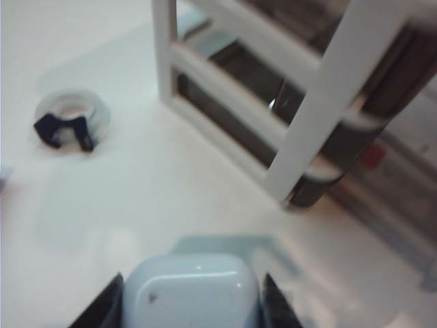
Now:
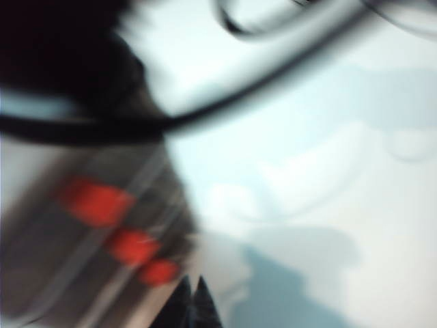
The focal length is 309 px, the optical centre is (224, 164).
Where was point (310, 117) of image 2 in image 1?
out of view
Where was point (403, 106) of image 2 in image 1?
out of view
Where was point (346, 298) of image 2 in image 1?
out of view
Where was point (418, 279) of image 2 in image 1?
out of view
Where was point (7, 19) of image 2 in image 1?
moved
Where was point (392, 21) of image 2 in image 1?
out of view
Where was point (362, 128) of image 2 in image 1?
out of view
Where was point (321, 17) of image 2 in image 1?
out of view
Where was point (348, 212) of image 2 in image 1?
out of view
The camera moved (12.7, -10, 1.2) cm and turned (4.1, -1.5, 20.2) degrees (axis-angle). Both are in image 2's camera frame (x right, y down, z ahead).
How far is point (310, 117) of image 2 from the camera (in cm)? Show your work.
In image 1: out of view, so can't triangulate
Depth ≈ 32.5 cm
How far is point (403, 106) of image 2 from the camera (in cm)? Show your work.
In image 1: out of view, so can't triangulate
Depth ≈ 32.2 cm
